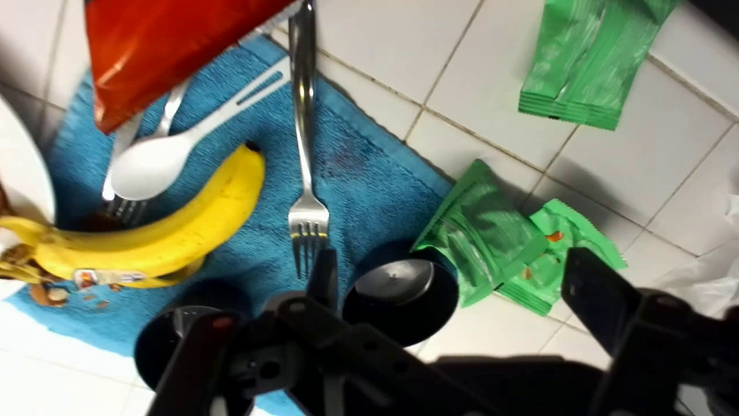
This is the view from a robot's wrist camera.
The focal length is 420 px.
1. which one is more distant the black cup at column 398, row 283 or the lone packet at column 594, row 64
the black cup
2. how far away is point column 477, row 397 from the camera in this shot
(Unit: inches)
around 3.0 inches
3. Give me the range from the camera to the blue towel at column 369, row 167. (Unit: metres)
around 0.304 metres
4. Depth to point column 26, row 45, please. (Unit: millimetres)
around 257 millimetres
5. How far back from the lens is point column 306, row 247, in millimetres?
around 324 millimetres
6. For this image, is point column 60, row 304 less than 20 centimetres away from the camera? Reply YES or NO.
NO
